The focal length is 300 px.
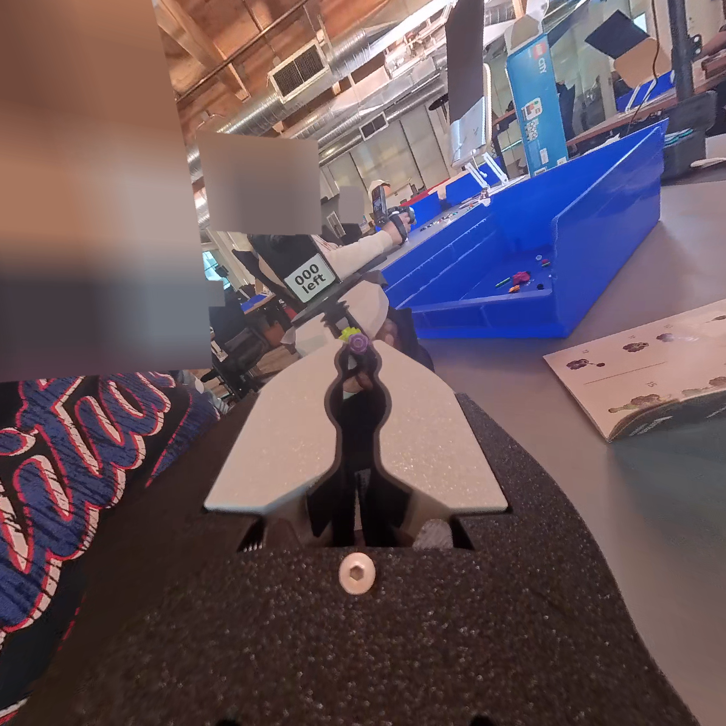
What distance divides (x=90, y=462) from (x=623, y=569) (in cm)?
27.9

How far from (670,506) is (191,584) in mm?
183

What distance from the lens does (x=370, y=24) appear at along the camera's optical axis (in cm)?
352.3

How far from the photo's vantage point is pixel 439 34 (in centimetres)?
482.0

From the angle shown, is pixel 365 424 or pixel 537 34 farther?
pixel 537 34

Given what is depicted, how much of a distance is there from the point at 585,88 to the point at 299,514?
6.739 meters

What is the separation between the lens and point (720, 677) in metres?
0.092

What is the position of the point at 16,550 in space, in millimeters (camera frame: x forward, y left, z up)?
(139, 158, -86)

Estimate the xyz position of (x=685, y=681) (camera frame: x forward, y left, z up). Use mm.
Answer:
(94, -99, -98)

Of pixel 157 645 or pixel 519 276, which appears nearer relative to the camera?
pixel 157 645

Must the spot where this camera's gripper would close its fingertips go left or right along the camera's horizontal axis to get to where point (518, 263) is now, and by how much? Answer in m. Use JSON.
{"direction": "right", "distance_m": 0.239}

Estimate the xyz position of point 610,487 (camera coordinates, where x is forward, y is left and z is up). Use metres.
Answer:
(0.149, -0.121, -0.061)

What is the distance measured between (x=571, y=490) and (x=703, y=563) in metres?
0.048

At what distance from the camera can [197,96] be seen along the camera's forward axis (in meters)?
3.908

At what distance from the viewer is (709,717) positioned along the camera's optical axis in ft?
0.286

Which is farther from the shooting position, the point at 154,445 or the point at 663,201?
the point at 663,201

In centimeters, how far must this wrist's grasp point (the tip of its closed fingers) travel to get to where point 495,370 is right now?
17.7

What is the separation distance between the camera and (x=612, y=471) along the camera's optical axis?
155mm

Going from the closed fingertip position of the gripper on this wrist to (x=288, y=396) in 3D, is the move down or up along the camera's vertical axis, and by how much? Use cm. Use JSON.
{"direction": "down", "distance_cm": 1.8}

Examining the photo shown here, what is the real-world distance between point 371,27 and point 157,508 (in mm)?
5176

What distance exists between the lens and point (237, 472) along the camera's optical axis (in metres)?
0.071

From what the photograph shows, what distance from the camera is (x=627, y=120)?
191.7 centimetres

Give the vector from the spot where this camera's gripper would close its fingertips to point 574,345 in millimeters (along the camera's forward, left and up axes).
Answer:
(106, -176, 7)

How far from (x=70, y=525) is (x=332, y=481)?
0.586 ft

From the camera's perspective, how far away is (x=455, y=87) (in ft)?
3.629

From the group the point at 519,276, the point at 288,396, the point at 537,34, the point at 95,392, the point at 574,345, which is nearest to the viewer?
the point at 288,396

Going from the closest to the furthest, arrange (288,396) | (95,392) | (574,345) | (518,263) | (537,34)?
1. (288,396)
2. (95,392)
3. (574,345)
4. (518,263)
5. (537,34)
